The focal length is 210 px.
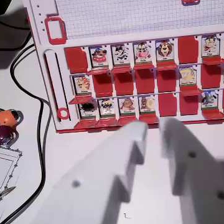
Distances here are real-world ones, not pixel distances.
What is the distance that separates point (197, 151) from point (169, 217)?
0.815 ft

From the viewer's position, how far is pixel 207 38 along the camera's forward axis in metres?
0.280

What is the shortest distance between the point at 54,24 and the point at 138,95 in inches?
5.99

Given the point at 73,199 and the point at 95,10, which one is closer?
the point at 73,199

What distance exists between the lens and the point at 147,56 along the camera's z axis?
0.301 m

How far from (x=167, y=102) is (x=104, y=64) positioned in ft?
0.359

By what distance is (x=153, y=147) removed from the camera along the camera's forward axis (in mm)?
327

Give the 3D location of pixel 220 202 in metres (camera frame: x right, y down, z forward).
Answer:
(0.029, 0.024, 0.056)

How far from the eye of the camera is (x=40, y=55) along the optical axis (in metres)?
0.313

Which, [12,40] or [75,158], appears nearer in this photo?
[75,158]

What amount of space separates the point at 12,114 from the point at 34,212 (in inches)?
6.19

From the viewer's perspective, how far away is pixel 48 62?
31.6 cm

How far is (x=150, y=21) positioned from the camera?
28.0cm

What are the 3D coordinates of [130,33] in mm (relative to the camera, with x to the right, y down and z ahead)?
(26, -108, 289)

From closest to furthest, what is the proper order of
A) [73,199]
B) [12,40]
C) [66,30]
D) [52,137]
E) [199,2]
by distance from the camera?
[73,199], [199,2], [66,30], [52,137], [12,40]

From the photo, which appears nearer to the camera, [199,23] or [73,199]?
[73,199]

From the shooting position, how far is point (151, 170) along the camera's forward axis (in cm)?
31.5

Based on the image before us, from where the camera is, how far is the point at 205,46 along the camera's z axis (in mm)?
284

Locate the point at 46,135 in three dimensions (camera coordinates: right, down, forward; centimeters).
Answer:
(-10.5, 3.8, 36.8)

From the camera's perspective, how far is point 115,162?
0.075 metres

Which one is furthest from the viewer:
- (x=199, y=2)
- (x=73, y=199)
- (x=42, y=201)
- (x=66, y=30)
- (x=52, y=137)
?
(x=52, y=137)

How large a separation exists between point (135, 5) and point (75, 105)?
0.167 m

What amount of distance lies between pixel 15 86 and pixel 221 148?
0.372 m
